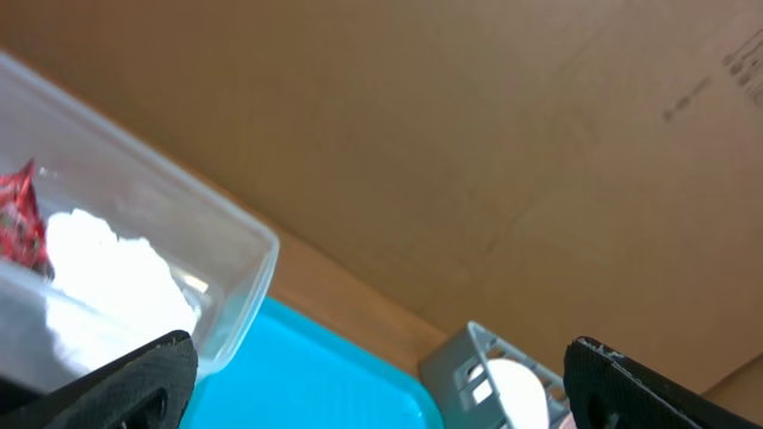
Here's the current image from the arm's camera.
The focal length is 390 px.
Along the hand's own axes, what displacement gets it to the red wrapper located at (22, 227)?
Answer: 25.9 cm left, then 5.6 cm down, then 17.2 cm forward
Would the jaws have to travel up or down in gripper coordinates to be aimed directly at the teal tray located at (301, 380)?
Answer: down
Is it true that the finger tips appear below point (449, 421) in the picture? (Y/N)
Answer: N
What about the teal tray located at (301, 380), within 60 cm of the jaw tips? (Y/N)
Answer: Y
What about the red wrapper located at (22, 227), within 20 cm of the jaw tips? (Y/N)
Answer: N
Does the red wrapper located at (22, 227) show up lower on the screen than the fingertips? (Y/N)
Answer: N
